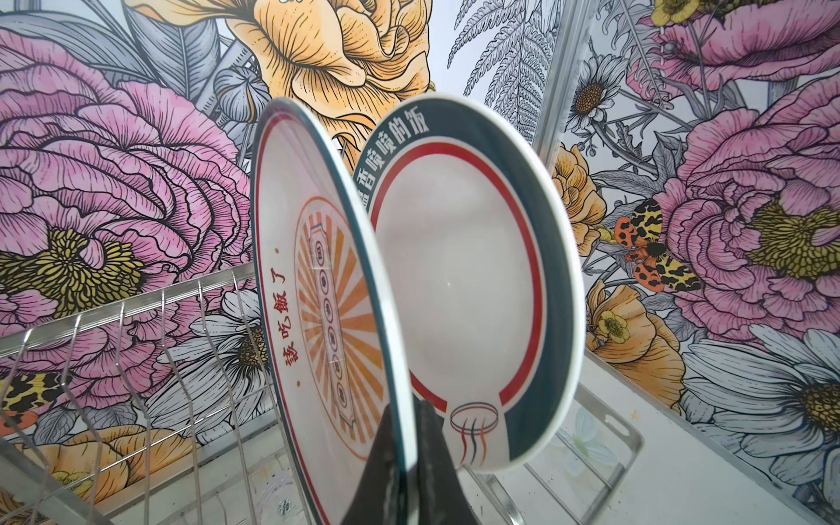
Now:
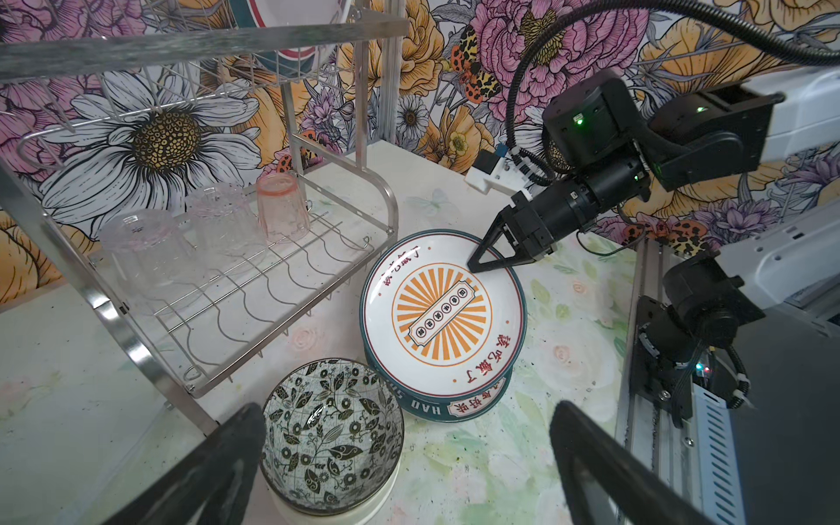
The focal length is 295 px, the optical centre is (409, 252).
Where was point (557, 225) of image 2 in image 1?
moved
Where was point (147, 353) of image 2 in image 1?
out of view
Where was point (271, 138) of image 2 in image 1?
hidden
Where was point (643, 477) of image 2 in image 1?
on the gripper
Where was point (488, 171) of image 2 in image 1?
moved
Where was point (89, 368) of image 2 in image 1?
out of view
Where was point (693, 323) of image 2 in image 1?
moved
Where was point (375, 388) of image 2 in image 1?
out of view
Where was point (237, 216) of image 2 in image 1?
out of view
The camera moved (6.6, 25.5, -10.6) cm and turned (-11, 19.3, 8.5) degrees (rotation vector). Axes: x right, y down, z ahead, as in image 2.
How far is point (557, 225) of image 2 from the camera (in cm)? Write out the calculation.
In image 1: it moved, so can't triangulate
Estimated depth: about 32.9 cm
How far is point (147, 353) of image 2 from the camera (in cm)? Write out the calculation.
In image 1: out of view, so can't triangulate
Estimated depth: about 22.8 cm
